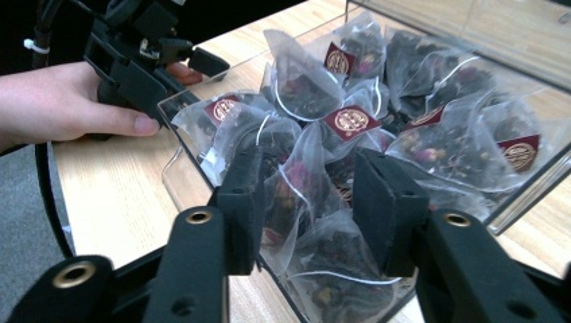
Q: How far away from the viewer does the tea bags located at 349,121 sit? Use centimetres.
A: 13.7
Q: What is the direct line distance between the tea bags located at 349,121 and the spot at pixel 399,244? Use centimetres.
A: 7.3
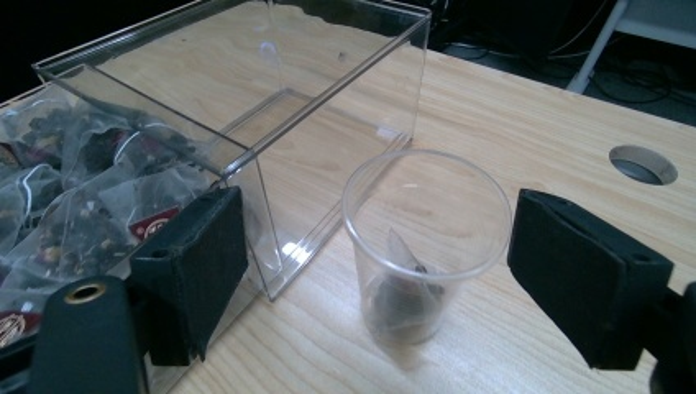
Q: How far away from the viewer does the spot at pixel 270,324 sit? Use centimetres.
A: 21.0
Q: What is the direct line distance between the spot at pixel 642,18 and the spot at pixel 99,137? Use centimetres.
A: 184.4
